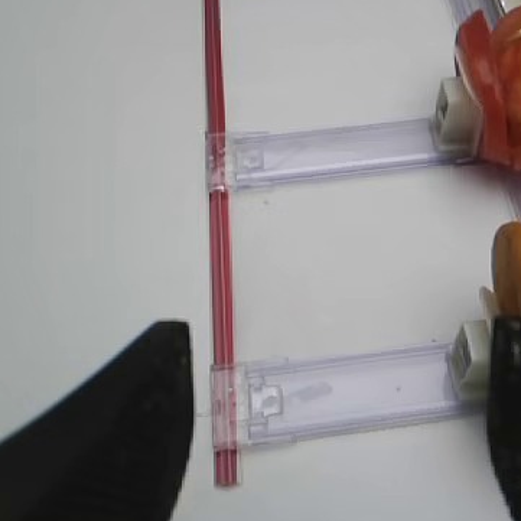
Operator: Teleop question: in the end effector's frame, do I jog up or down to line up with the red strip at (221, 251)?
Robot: down
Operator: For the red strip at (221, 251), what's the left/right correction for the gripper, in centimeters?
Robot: left 6.0 cm
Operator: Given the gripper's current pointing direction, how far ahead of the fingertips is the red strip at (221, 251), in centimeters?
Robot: approximately 23.9 cm
